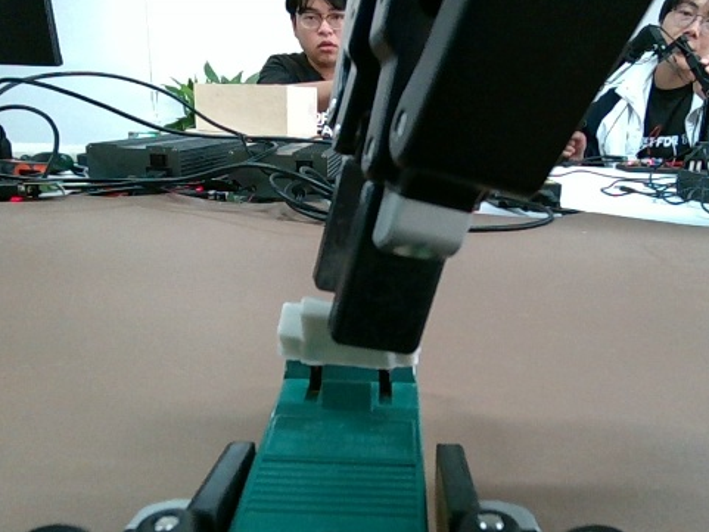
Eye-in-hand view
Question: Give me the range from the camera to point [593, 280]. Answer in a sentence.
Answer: Point [593, 280] is at a depth of 397 mm.

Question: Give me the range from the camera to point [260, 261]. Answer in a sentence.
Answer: Point [260, 261] is at a depth of 431 mm.

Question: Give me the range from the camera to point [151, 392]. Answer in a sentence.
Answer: Point [151, 392] is at a depth of 240 mm.

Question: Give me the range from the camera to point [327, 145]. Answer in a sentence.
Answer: Point [327, 145] is at a depth of 783 mm.

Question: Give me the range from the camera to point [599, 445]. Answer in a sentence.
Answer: Point [599, 445] is at a depth of 203 mm.

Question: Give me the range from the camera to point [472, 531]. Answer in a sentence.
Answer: Point [472, 531] is at a depth of 111 mm.

